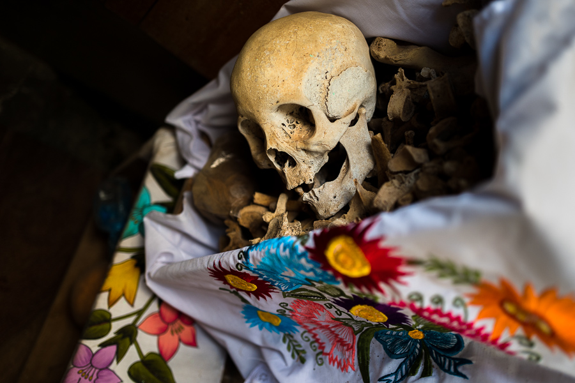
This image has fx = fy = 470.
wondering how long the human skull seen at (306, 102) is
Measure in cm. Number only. 20.2
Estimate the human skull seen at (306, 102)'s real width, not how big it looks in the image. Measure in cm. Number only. 13.5
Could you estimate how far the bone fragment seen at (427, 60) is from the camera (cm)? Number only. 49.1
